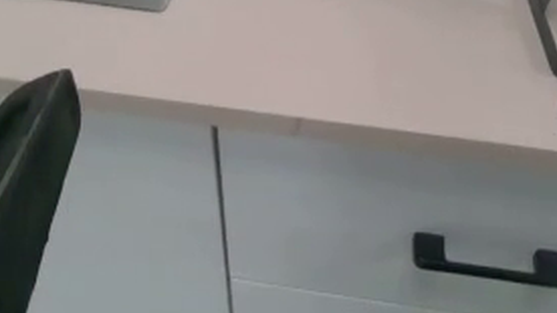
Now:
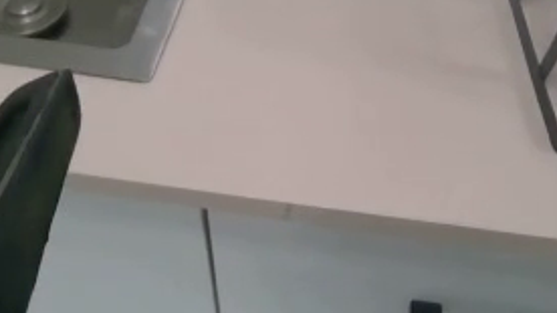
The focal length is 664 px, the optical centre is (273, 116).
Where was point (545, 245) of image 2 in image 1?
[545, 157]
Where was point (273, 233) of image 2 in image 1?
[282, 152]
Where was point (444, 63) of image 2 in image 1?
out of view
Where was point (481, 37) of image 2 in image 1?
out of view
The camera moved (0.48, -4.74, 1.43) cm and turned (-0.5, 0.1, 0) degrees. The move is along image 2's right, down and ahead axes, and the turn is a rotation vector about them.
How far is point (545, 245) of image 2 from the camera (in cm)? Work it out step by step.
Match in image 1: (545, 157)
Lens distortion: small
With the camera's turn undone = (545, 157) rotated by (0.5, -0.1, 0) degrees = (544, 151)
Parallax in y = 151 − 245 = -94 px
Pixels from centre = 151 − 116 = 35 px
Depth = (focal length × move down − pixels from centre × move ahead) ÷ parallax = (664 × (-4.74) − 35 × 1.43) ÷ (-94) = (-3147.36 − 50.05) ÷ (-94) = -3197.41 ÷ (-94) = 34.0 cm
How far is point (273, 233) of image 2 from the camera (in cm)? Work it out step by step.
Match in image 1: (282, 152)
Lens distortion: small
With the camera's turn undone = (282, 152) rotated by (0.5, -0.1, 0) degrees = (281, 146)
Parallax in y = 146 − 233 = -87 px
Pixels from centre = 146 − 116 = 30 px
Depth = (focal length × move down − pixels from centre × move ahead) ÷ parallax = (664 × (-4.74) − 30 × 1.43) ÷ (-87) = (-3147.36 − 42.9) ÷ (-87) = -3190.26 ÷ (-87) = 36.7 cm
